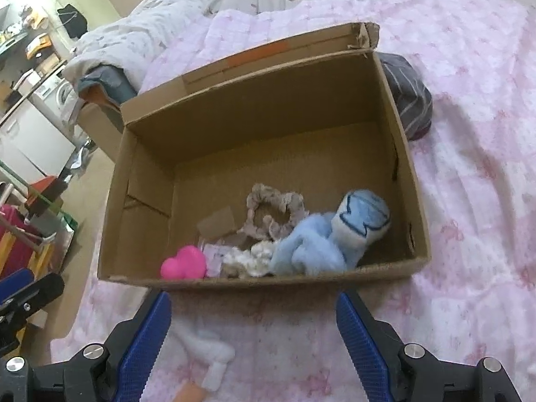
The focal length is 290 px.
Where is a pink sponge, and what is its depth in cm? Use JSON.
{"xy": [188, 264], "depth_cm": 29.7}
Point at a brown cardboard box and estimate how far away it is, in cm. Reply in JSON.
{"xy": [300, 114], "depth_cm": 29.5}
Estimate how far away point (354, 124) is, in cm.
30.1
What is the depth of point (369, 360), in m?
0.074
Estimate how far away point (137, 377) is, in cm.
7.9
